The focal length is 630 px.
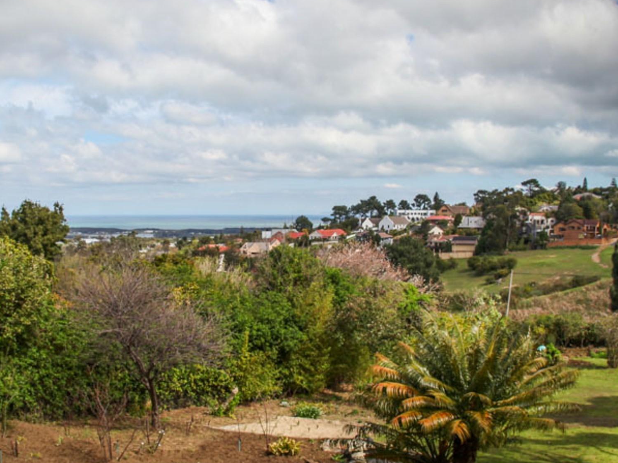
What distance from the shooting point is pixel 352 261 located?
108 feet

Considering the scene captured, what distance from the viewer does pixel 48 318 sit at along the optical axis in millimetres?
14624

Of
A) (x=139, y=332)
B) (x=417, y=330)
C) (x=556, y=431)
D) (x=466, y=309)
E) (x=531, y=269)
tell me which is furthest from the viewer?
(x=531, y=269)

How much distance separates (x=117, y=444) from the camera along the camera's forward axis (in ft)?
41.2

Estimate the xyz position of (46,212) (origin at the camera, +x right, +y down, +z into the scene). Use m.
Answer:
(-16.32, -1.19, 38.14)

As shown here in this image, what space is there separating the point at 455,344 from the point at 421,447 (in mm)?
1801

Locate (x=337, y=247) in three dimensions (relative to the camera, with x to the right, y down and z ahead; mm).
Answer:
(1665, 954, 38613)

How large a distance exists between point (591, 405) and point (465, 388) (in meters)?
11.8

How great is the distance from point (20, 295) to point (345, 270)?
46.7 feet

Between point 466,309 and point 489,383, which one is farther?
point 466,309

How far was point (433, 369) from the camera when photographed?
1090 cm

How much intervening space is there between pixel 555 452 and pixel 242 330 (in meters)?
8.73

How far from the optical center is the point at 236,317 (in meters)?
18.6

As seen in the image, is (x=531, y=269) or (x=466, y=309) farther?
(x=531, y=269)

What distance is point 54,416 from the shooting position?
47.1 ft

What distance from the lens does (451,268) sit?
240 feet

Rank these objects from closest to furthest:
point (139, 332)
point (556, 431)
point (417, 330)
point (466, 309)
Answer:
point (139, 332)
point (556, 431)
point (417, 330)
point (466, 309)

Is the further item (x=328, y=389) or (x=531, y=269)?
(x=531, y=269)

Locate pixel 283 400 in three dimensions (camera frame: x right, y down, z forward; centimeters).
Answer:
(-80, 518, 1926)

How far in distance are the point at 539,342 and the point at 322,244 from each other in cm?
2436

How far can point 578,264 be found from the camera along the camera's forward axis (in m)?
68.0

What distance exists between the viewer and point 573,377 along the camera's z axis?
34.9ft

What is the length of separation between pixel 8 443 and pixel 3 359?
2.22 m
